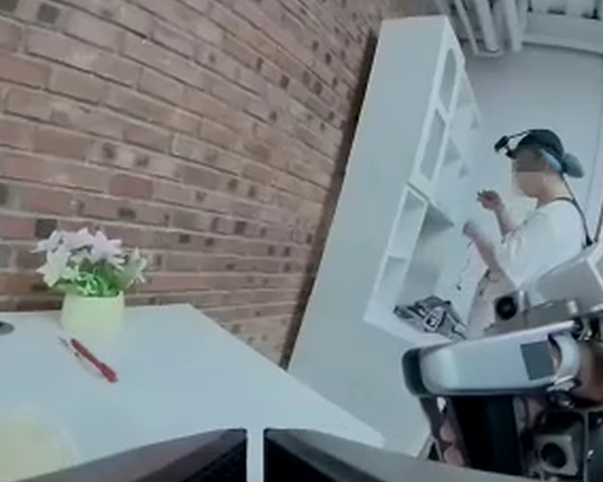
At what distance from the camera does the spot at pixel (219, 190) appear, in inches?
The range from the camera to the spot at pixel (219, 190) is 33.7 in.

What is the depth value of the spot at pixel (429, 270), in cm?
The z-distance from the camera to the spot at pixel (429, 270) is 196.6 cm.

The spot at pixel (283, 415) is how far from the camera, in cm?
The distance from the camera to the spot at pixel (283, 415) is 46.1 cm.

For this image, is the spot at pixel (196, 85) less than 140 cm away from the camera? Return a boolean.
true

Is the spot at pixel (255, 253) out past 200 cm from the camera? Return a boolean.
false

